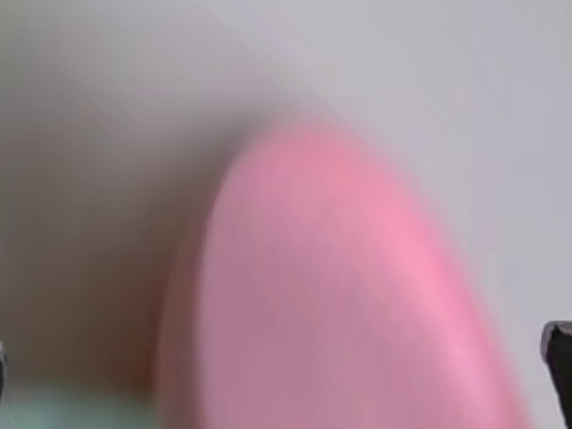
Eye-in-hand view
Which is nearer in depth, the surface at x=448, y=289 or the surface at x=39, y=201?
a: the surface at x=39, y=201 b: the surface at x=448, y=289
a

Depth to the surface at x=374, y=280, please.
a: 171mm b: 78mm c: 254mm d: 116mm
c

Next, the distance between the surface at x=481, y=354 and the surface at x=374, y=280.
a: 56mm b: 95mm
a

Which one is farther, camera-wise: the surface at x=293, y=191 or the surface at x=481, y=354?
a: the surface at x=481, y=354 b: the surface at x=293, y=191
a

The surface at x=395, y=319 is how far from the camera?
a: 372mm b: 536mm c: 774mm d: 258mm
d

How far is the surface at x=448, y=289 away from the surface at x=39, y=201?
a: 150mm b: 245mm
a

